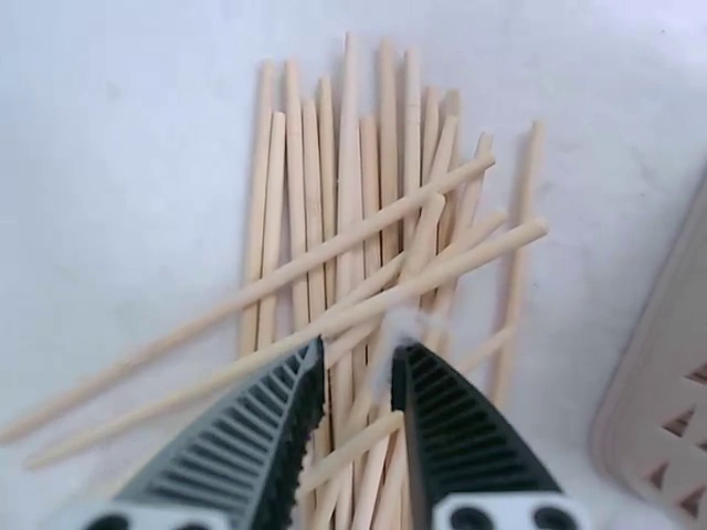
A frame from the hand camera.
real distance the spot at pixel (424,441) to the chopsticks at (365,199):
9.3 cm
farther from camera (the spot at pixel (534,317) vs the spot at pixel (424,441)):
the spot at pixel (534,317)
depth at the chopsticks at (365,199):
16.6 cm
distance between the spot at pixel (201,194) and the spot at pixel (558,451):
15.0 cm
the spot at pixel (534,317) to the spot at pixel (663,40) straight line:
10.2 cm
range the spot at pixel (372,267) to the spot at pixel (457,229):
3.0 cm
the spot at pixel (558,451) camera depth:
16.9 cm
